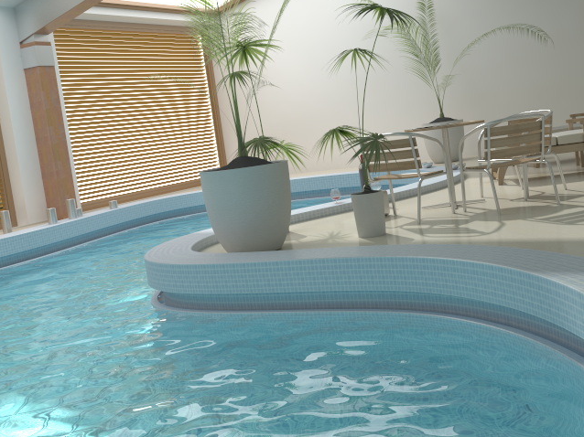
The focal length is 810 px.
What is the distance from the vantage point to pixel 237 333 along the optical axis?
4.73m

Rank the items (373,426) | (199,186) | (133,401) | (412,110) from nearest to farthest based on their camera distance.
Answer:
(373,426) → (133,401) → (412,110) → (199,186)

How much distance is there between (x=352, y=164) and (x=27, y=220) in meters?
5.92

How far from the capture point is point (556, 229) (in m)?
5.22

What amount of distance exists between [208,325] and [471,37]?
9.69 meters

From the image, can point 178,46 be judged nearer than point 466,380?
No

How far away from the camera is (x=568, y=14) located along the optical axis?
12.5 m

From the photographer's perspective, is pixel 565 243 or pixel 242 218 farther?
pixel 242 218

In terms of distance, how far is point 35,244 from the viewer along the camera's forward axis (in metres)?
9.63

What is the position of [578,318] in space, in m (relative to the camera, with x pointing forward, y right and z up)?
(3.30, 1.17, -0.41)

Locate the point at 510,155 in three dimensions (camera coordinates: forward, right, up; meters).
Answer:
(6.35, 1.72, 0.49)

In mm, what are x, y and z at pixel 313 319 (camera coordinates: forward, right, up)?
(4805, 128, -597)

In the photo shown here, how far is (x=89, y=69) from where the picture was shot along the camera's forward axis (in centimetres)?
1339

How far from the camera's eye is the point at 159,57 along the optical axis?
1497 cm

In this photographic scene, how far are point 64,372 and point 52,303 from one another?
2230mm

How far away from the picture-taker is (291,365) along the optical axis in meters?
3.95

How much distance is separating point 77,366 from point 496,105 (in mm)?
10242

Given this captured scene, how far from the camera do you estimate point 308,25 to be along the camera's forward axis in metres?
14.7

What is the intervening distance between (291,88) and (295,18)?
49.9 inches

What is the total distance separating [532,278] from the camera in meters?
3.70

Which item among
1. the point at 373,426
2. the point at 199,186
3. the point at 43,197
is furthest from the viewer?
the point at 199,186

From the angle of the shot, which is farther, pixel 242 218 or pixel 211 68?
pixel 211 68

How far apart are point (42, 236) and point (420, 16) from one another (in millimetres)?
6951
